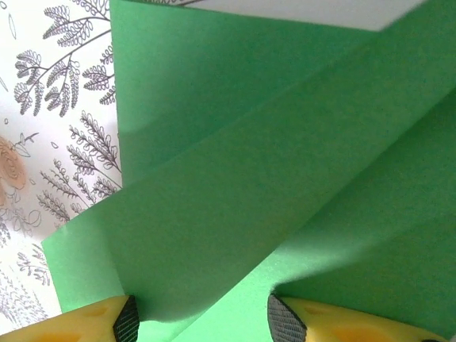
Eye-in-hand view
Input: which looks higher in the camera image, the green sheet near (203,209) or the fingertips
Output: the green sheet near (203,209)
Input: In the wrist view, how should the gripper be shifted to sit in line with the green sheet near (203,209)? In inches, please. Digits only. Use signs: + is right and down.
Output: [-0.1, -1.3]
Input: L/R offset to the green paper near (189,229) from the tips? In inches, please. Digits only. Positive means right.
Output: -0.2
